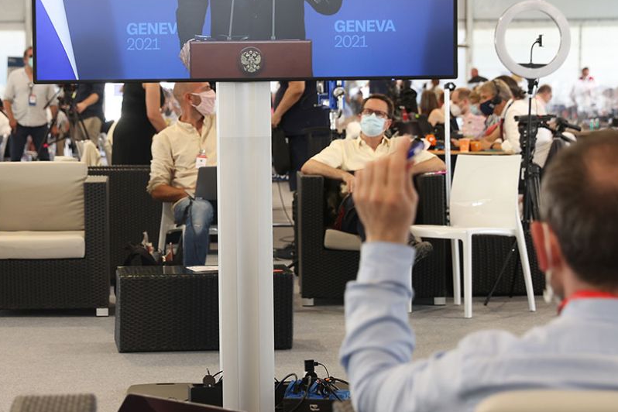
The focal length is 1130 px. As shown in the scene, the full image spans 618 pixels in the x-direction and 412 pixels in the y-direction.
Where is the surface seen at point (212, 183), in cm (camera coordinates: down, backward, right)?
(-11, -571, -49)

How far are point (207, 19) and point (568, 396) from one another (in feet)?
6.73

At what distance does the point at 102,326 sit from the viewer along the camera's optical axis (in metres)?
5.65

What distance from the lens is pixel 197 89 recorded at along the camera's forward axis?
6275mm

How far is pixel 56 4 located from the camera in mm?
3237

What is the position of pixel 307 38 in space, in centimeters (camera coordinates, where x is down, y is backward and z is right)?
(-49, -330, 0)

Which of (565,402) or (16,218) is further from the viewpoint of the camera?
(16,218)

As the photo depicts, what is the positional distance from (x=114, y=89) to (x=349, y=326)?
17.6m

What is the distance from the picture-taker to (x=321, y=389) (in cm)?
397

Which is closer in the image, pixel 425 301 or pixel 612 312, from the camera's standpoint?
pixel 612 312

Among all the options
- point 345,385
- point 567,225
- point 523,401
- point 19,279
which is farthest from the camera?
point 19,279

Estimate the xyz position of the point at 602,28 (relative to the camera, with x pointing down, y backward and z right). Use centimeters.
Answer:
(-333, -2148, 545)

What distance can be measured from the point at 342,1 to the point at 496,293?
3.80 meters

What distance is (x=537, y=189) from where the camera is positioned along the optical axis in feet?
23.7

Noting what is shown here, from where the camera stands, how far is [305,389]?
3934 mm

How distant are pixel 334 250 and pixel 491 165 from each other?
1.04m

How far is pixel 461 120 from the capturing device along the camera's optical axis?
34.3ft

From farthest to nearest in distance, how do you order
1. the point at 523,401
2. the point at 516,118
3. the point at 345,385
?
the point at 516,118 → the point at 345,385 → the point at 523,401

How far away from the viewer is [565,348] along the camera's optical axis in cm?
163

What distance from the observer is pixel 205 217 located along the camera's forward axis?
228 inches

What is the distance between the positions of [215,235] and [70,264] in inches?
116

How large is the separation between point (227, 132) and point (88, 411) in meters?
1.82

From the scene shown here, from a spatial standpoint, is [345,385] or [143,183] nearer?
[345,385]
